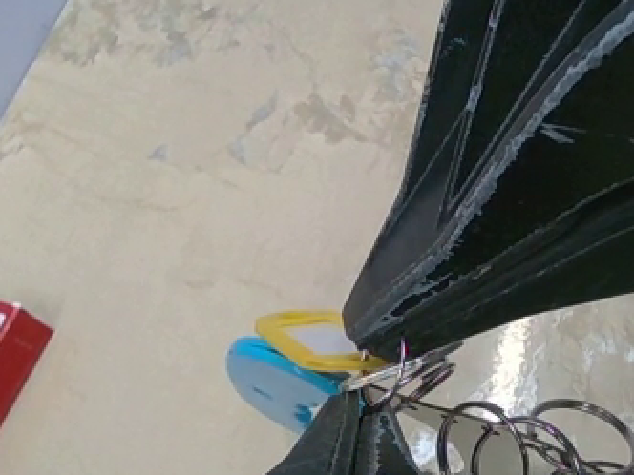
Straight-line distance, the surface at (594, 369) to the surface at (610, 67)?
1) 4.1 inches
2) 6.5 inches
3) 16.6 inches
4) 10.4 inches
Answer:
3
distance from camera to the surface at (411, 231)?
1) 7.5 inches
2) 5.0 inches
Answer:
2
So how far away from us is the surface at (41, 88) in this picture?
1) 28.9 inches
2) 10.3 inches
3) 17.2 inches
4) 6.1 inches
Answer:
1
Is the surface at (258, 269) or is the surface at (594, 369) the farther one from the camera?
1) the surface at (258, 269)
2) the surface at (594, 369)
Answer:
1
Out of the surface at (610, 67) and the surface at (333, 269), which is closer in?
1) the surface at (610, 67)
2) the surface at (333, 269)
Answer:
1
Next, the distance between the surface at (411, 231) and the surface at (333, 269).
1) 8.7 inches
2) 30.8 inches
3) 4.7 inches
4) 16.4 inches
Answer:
4
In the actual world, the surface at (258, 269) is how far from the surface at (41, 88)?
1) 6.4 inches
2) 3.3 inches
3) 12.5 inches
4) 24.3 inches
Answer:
3
